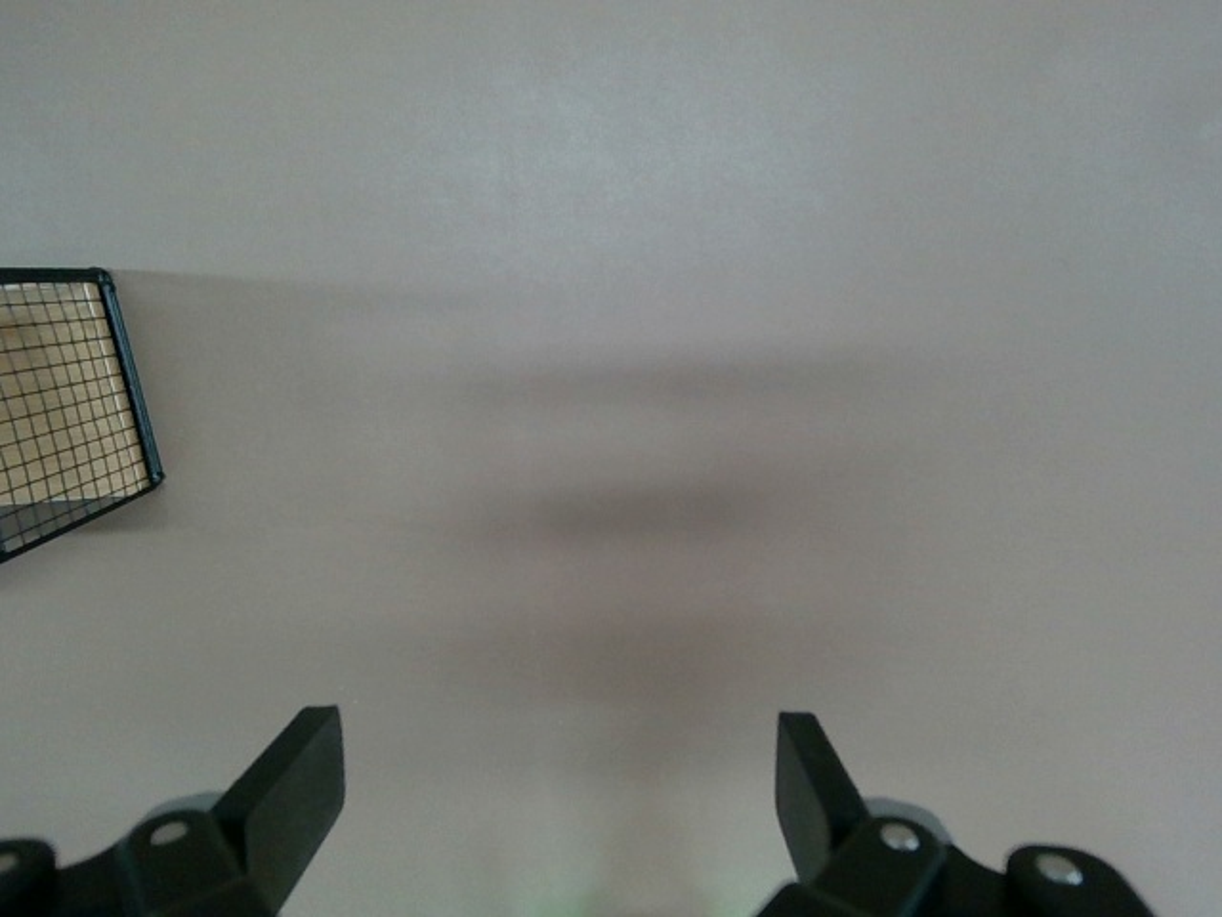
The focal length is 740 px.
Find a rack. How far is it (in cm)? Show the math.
Location: (67, 409)
Edge pixels: (82, 270), (82, 524)
Apparent size = 524 - 270 = 254 px
True size ≈ 16.8 cm
Depth = focal length × true size / apparent size = 740 × 16.8 / 254 = 48.9 cm
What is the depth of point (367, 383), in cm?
52.6
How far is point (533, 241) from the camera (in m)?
0.498
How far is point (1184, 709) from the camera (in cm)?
59.0
